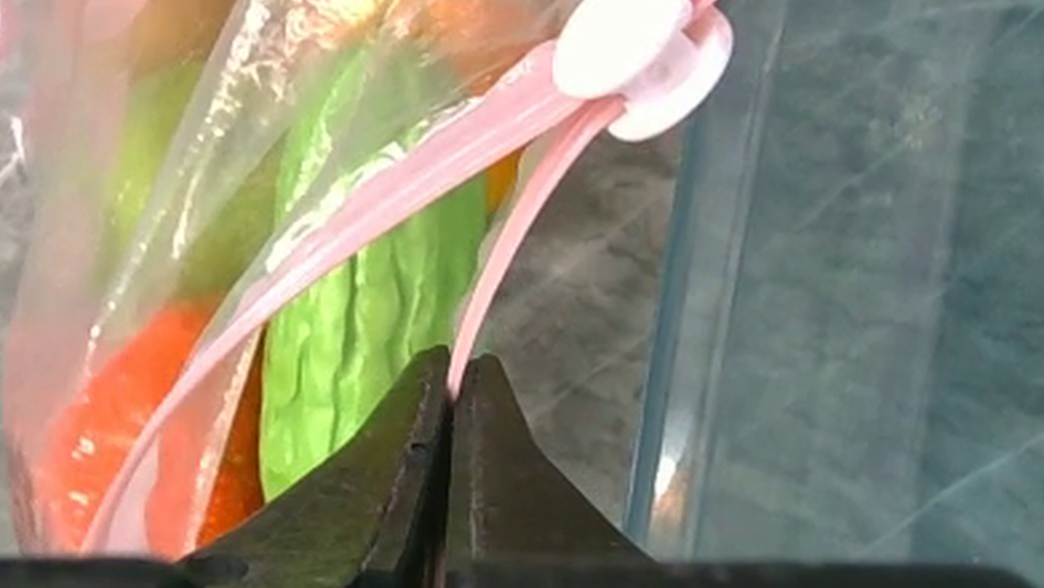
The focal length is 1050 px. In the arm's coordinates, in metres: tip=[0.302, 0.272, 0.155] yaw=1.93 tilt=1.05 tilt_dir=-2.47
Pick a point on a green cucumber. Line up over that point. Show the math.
Green cucumber: at (345, 340)
Where the gripper would land: (733, 363)
Gap right in the image ≈ -0.028 m
Gap up in the image ≈ 0.005 m
Image right, in the arm's axes = (cos(yaw), sin(yaw)) = (cos(1.93), sin(1.93)) = (-0.352, 0.936)
Image up, in the arm's axes = (-sin(yaw), cos(yaw)) = (-0.936, -0.352)
Move = gap right × image right + gap up × image up = -0.028 × (-0.352, 0.936) + 0.005 × (-0.936, -0.352) = (0.005, -0.028) m
Target = tip + move = (0.302, 0.272) + (0.005, -0.028) = (0.307, 0.244) m
Distance to move = √(0.005² + (-0.028)²) = 0.028 m
Lined up already (within 0.02 m)? 0.028 ≥ 0.02, so no
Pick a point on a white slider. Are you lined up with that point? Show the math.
White slider: at (628, 46)
Where the gripper would land: (733, 363)
Gap right in the image ≈ 0.033 m (measured in the arm's xy plane; from this camera angle, the point appears left of the landing spot)
Gap up in the image ≈ 0.040 m
Image right, in the arm's axes = (cos(yaw), sin(yaw)) = (cos(1.93), sin(1.93)) = (-0.352, 0.936)
Image up, in the arm's axes = (-sin(yaw), cos(yaw)) = (-0.936, -0.352)
Move = gap right × image right + gap up × image up = 0.033 × (-0.352, 0.936) + 0.040 × (-0.936, -0.352) = (-0.049, 0.017) m
Target = tip + move = (0.302, 0.272) + (-0.049, 0.017) = (0.253, 0.289) m
Distance to move = √((-0.049)² + 0.017²) = 0.052 m
Lined up (within 0.02 m)? 0.052 ≥ 0.02, so no
